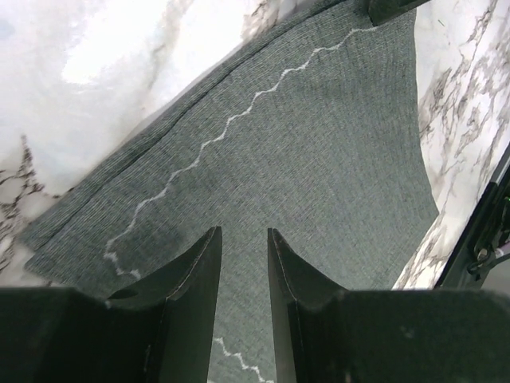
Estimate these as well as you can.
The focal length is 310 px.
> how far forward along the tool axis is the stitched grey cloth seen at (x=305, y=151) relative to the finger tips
8.3cm
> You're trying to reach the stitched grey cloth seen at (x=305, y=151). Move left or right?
right
